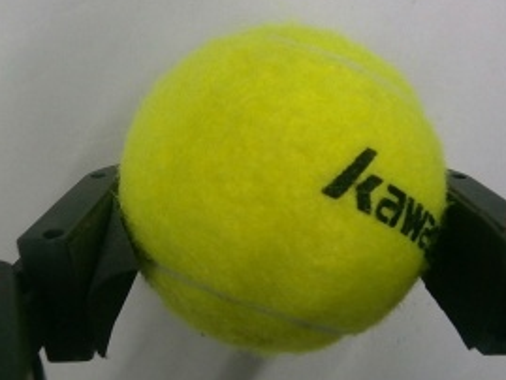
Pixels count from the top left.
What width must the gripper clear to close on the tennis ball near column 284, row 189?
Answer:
65 millimetres.
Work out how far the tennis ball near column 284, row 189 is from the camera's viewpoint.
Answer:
69 millimetres.
